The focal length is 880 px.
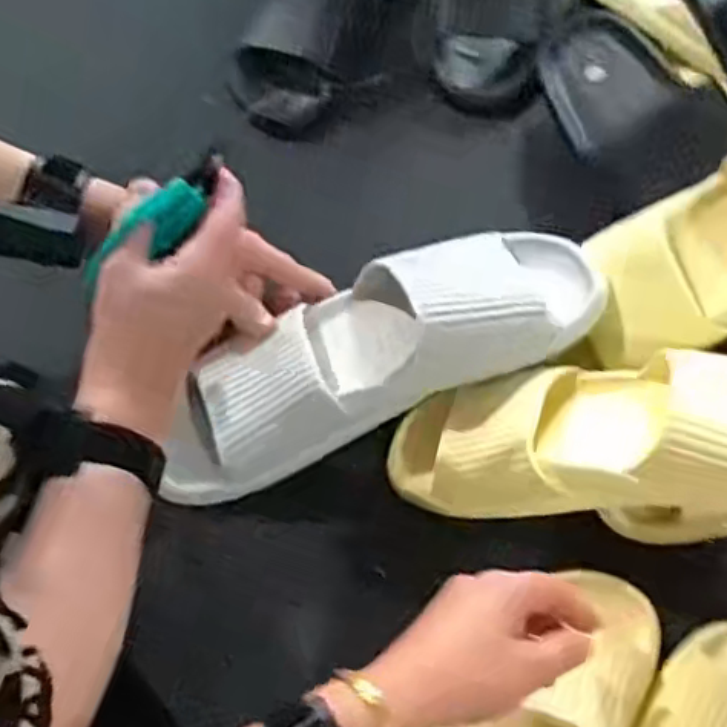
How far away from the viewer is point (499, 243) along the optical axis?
637mm

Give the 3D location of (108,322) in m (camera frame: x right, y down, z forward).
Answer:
(-0.135, -0.021, 0.476)

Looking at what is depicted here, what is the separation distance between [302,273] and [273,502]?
16.9 centimetres

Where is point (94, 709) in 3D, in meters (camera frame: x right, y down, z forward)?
(-0.129, 0.166, 0.421)

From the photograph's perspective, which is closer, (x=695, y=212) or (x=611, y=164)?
(x=695, y=212)

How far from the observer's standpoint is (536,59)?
2.556 feet

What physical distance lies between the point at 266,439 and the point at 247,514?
5.4 cm

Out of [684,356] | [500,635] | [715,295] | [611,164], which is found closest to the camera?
[500,635]

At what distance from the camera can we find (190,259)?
1.609ft

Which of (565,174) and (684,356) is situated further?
(565,174)

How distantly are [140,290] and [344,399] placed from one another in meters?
0.17

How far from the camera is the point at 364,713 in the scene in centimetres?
38.8

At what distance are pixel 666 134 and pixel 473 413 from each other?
28.8 centimetres

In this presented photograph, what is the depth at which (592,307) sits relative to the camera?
1.964 feet

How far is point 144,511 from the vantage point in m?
0.46

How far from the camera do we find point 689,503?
0.56 metres

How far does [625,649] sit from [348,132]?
488 millimetres

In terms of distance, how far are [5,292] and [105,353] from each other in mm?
329

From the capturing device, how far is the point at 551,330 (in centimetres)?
58.4

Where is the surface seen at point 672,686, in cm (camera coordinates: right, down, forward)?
(19.1, 19.9, 52.6)

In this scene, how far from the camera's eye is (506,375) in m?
0.60

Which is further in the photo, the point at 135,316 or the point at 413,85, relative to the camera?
the point at 413,85

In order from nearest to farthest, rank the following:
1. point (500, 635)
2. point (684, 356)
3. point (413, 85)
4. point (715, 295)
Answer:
point (500, 635), point (684, 356), point (715, 295), point (413, 85)
